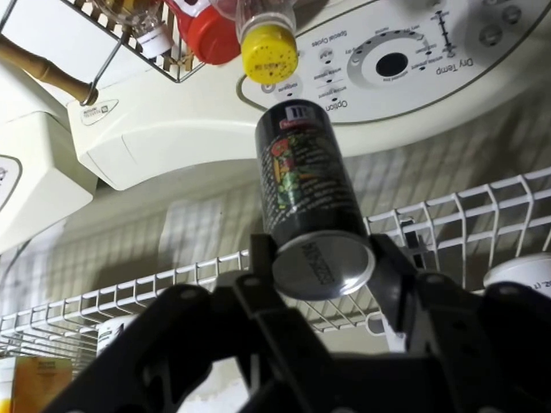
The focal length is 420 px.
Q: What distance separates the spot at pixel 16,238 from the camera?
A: 62.2 centimetres
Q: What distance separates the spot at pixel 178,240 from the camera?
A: 84.9 centimetres
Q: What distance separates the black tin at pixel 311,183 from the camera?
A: 17.1 centimetres
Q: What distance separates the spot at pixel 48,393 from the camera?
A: 54.3 centimetres
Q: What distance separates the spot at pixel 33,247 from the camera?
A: 98.8 centimetres
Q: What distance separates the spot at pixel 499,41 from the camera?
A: 45.0 centimetres
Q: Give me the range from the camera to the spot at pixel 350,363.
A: 9.2 centimetres
